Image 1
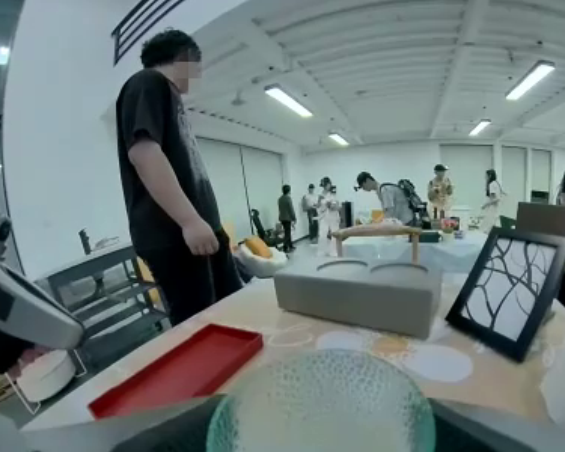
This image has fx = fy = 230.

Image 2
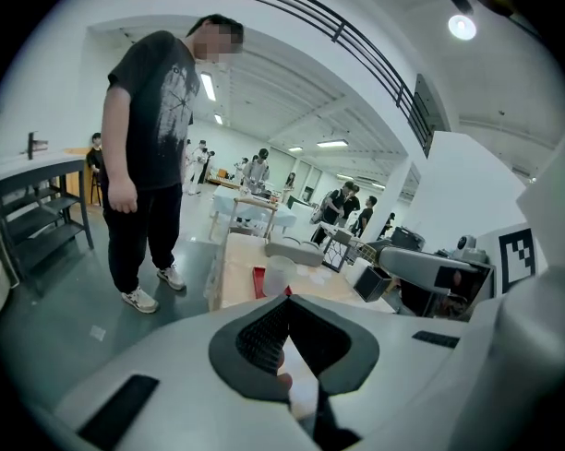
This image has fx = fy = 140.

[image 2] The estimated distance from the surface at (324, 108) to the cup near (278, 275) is 3004 mm.
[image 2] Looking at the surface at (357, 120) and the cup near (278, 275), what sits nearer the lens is the cup near (278, 275).
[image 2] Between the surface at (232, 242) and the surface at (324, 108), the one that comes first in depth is the surface at (232, 242).
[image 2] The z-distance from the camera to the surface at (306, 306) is 82 mm.
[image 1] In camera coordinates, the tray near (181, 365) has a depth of 239 mm.
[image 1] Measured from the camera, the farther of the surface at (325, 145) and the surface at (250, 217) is the surface at (325, 145).
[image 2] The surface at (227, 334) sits 54 mm from the camera.
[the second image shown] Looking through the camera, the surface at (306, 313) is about 80 mm away.
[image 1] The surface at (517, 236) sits 199 mm from the camera.
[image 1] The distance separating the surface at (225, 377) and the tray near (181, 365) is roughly 75 mm.
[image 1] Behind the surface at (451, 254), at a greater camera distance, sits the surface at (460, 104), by 1855 mm.
